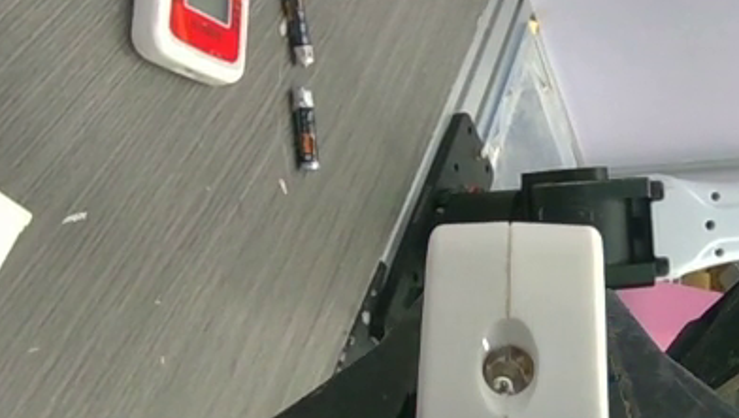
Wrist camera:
From the camera, how far is the point at column 455, row 390? (Unit: cm)
8.3

How far back from the lens is the point at column 323, row 4? (Unit: cm)
46.8

Looking at this photo, what's the depth of the point at column 376, row 44? (Unit: cm)
51.5

Which has the lower depth value, the point at column 295, row 241 or the point at column 16, row 272?
point at column 16, row 272

Not the pixel distance, the real one: how far is the point at column 376, row 44 from the point at column 170, row 287? (Unit: cm)
22.3

